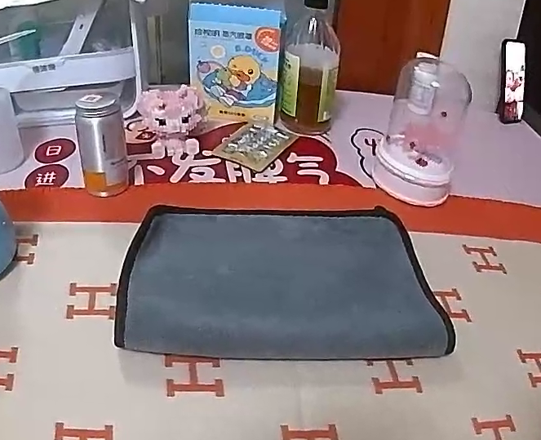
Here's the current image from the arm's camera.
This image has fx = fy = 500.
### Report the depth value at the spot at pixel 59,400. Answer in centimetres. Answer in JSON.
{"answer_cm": 34.9}

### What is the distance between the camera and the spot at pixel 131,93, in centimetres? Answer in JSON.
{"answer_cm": 68.4}

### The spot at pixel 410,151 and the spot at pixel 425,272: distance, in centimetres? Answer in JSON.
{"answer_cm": 15.5}

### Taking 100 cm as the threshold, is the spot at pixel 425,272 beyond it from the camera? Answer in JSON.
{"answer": false}

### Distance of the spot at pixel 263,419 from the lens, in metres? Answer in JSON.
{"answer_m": 0.363}

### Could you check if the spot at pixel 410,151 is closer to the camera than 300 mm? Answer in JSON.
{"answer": false}

